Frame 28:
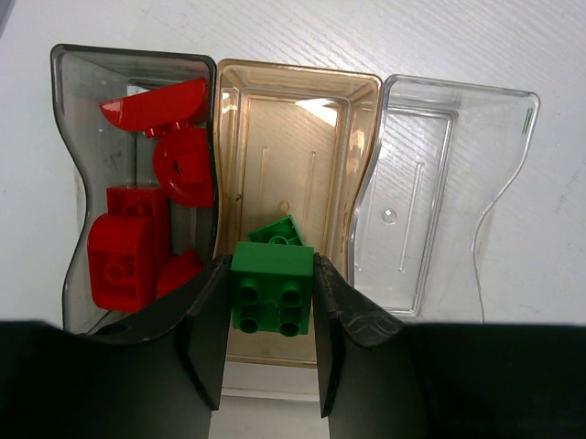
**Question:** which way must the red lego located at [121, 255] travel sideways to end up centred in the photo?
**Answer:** Right

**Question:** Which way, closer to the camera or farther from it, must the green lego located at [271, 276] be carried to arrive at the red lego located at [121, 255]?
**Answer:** Farther

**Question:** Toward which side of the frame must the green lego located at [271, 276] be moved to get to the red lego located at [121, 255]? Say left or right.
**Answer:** Left

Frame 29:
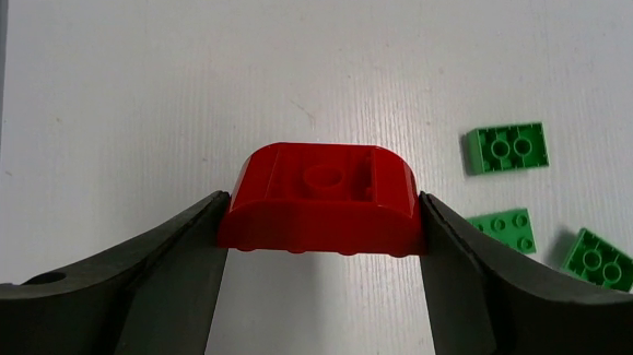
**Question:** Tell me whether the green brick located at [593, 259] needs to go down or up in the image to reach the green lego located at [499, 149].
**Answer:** Up

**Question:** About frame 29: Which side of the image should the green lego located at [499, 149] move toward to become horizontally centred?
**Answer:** Left

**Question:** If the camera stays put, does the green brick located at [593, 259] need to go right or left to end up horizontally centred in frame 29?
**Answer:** Left

